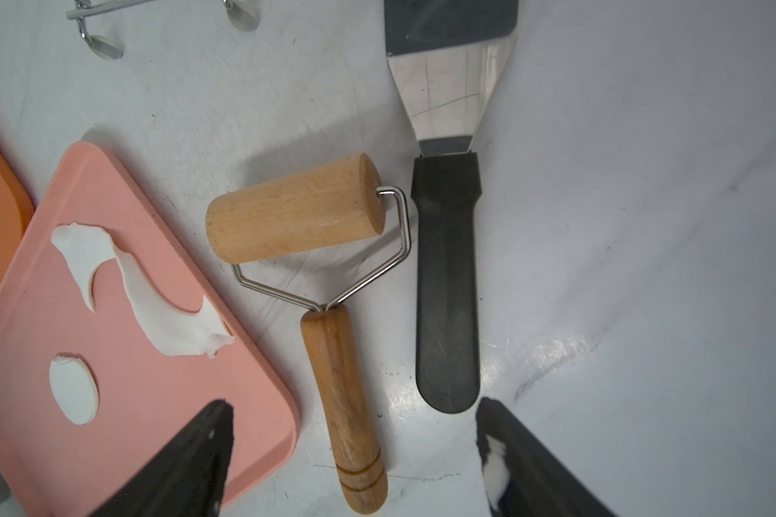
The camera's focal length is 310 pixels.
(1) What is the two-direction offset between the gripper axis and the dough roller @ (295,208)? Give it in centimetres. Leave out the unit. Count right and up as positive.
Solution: [-3.0, 3.3]
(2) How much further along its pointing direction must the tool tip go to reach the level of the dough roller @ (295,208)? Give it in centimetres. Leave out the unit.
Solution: 7.8
